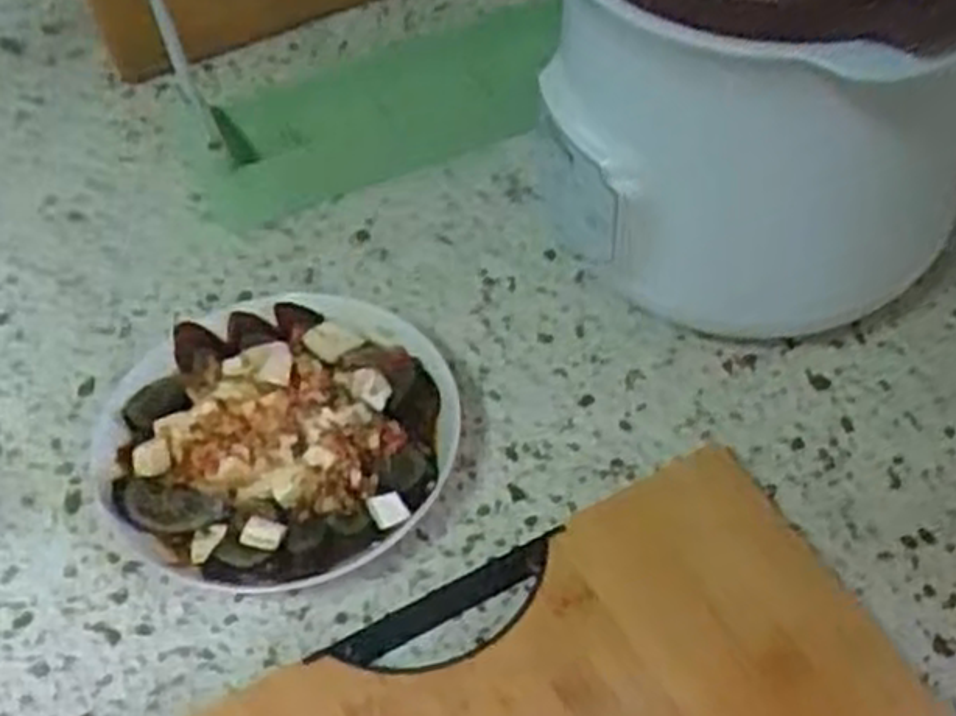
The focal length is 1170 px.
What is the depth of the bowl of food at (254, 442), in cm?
55.6
